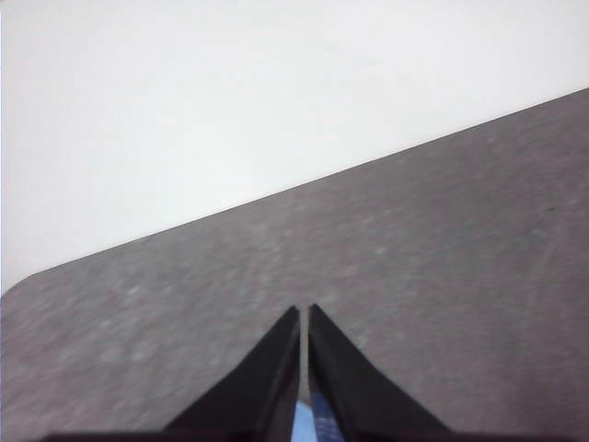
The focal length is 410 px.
Image-frame vertical shift to point the jaws at the blue plate located at 305,424: down
